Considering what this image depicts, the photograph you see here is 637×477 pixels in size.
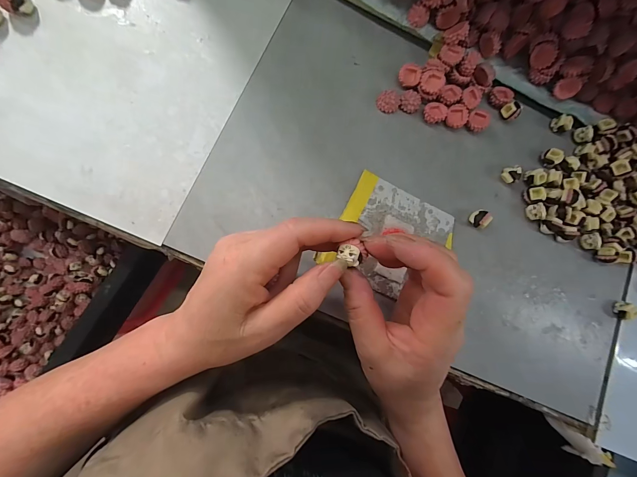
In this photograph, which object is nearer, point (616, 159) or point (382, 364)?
point (382, 364)

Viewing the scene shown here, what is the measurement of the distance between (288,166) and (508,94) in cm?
22.0

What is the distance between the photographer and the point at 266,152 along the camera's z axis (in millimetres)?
248

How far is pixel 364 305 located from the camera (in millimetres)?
185

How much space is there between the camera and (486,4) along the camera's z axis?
0.845 feet

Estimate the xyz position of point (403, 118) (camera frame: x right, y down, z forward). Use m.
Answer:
(0.078, -0.111, 0.273)

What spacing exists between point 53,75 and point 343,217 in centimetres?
25.0

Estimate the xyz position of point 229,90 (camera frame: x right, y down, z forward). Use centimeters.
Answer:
(-7.5, -12.5, 24.9)

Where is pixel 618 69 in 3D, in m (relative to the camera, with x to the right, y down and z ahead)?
(0.270, -0.153, 0.267)

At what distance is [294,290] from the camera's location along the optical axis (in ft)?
0.568

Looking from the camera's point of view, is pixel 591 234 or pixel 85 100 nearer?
pixel 85 100

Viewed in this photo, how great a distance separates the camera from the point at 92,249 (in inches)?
17.55

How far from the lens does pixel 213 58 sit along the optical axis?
0.251 meters

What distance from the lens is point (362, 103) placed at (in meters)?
0.265

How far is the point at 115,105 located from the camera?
23.4cm

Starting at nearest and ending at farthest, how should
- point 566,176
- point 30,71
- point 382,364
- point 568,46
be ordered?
point 382,364 < point 30,71 < point 568,46 < point 566,176

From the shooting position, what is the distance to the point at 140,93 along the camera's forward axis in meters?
0.237

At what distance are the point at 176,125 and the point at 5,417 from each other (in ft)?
0.742

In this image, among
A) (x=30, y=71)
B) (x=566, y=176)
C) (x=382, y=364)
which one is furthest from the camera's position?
(x=566, y=176)

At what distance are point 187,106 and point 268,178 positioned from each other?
3.47 inches

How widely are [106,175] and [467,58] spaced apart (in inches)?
12.43

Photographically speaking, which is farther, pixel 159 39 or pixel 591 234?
pixel 591 234

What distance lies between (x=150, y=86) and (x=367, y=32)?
0.197m
